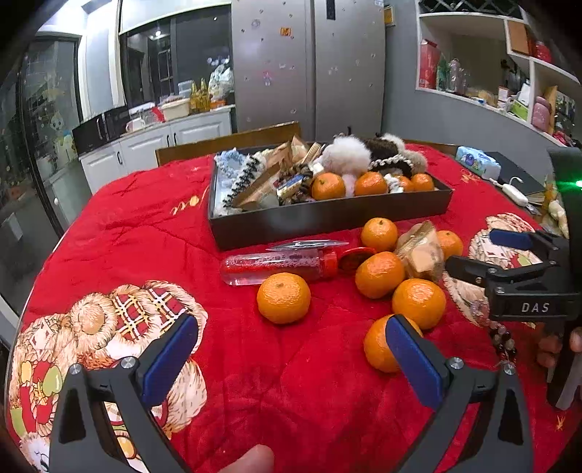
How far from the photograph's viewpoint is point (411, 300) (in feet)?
0.40

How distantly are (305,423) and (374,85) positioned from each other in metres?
1.65

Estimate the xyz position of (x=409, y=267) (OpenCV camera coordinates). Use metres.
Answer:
(0.088, 0.014, 0.147)

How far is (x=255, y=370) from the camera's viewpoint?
4.76 inches

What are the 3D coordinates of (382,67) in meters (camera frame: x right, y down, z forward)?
(0.592, -1.161, 0.981)

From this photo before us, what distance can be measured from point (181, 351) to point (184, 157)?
0.71m

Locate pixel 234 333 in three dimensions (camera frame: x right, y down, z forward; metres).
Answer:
(-0.038, 0.058, 0.141)

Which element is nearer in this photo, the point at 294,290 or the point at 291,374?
the point at 291,374

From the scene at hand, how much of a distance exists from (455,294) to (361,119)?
56.88 inches

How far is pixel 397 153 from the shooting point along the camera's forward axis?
0.877ft

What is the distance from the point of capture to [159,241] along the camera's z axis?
0.22 m

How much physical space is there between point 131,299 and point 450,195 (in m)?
0.39

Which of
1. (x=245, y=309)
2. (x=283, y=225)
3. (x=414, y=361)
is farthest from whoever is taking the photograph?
(x=283, y=225)

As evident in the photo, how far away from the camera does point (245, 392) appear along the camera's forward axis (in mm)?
109

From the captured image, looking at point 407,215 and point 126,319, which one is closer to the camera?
point 126,319

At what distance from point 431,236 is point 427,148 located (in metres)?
0.57

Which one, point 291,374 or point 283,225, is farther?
point 283,225

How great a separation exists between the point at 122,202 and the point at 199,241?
0.24 meters

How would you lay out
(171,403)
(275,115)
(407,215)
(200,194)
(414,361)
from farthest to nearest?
(275,115)
(200,194)
(407,215)
(171,403)
(414,361)

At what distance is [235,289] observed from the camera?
0.562 ft

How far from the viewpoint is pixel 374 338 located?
0.11 meters

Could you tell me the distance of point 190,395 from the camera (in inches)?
4.09

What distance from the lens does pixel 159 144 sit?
50.61 inches
